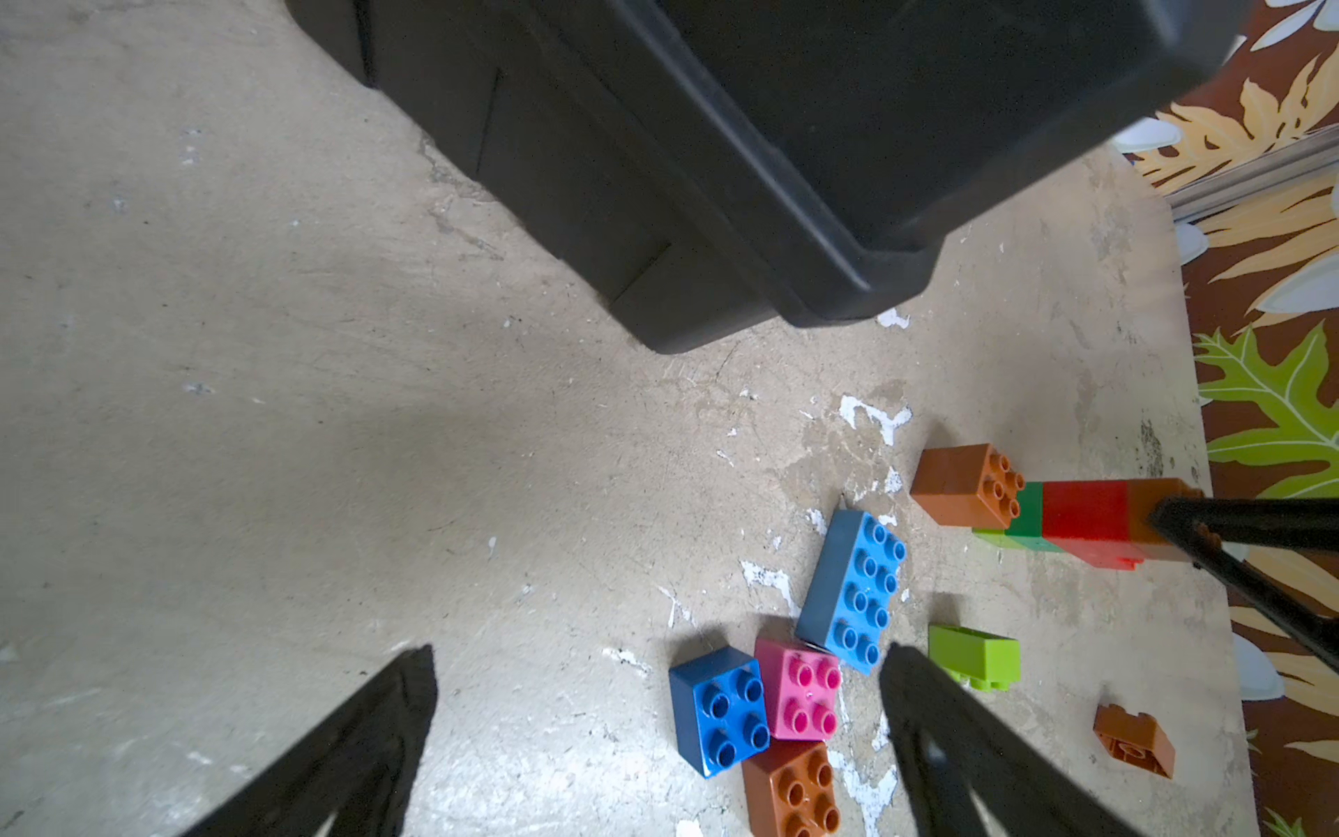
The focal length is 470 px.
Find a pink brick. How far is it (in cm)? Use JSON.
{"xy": [802, 675], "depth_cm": 19.8}
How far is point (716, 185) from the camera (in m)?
0.103
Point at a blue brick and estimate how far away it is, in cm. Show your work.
Location: (844, 617)
Endpoints: (834, 653), (877, 522)
Size in the image = √((877 - 834)² + (653 - 522)²) = 138 px
Actual size ≈ 6.1 cm
Distance from the camera = focal length × actual size / size in the image = 470 × 6.1 / 138 = 20.8 cm
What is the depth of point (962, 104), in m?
0.078
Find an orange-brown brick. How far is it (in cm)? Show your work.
Location: (964, 486)
Endpoints: (965, 526), (971, 445)
Size in the image = √((971 - 965)² + (526 - 445)²) = 81 px
Actual size ≈ 4.4 cm
Distance from the camera = focal length × actual size / size in the image = 470 × 4.4 / 81 = 25.5 cm
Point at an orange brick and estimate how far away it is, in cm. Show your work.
Location: (1132, 736)
Endpoints: (1127, 762), (1146, 713)
Size in the image = √((1146 - 1127)² + (762 - 713)²) = 53 px
Actual size ≈ 3.6 cm
Distance from the camera = focal length × actual size / size in the image = 470 × 3.6 / 53 = 31.9 cm
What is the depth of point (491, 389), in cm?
17.4
